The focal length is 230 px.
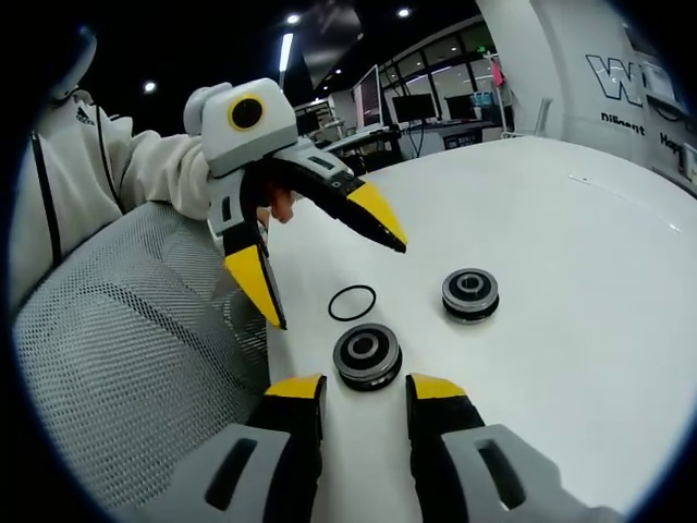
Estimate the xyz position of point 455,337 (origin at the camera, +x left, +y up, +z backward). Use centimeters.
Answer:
(-6.5, -4.6, -14.1)

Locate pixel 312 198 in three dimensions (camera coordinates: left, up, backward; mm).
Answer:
(36, 53, -169)

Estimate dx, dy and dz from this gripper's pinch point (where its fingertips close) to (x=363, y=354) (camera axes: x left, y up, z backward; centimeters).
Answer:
(0.2, 1.1, -0.5)

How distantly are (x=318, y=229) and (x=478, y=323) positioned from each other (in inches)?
11.51

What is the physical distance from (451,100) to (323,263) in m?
3.674

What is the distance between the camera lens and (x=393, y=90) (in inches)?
153.59

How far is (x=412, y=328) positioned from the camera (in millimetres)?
160

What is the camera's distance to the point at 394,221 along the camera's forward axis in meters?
0.134

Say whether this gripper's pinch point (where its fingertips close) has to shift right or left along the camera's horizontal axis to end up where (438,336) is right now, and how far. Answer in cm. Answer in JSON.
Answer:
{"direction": "right", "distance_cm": 5.0}

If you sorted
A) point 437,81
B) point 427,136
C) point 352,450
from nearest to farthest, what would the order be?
point 352,450 → point 427,136 → point 437,81

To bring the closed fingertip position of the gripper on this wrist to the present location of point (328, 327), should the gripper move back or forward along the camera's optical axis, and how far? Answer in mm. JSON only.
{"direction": "forward", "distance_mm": 60}

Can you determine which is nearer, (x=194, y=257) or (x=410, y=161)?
(x=194, y=257)

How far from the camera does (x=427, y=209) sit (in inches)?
12.36

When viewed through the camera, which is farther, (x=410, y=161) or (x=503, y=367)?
(x=410, y=161)

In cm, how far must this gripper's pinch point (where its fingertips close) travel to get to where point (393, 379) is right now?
1.8

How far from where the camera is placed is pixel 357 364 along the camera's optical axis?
12.8 centimetres

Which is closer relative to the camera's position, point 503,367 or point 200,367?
point 503,367

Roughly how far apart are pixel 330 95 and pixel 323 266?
5914mm

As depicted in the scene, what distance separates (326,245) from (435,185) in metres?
0.237

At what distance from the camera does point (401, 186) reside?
43.7 cm

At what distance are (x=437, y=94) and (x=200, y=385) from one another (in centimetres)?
471.2

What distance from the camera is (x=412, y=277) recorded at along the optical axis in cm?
20.5

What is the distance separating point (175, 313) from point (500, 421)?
9.43 inches

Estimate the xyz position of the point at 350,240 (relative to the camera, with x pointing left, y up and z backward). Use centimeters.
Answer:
(1.2, 3.7, -30.4)

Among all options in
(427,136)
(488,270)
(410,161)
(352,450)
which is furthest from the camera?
(427,136)

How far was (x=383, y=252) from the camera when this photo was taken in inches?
10.04

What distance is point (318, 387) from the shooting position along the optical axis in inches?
3.76
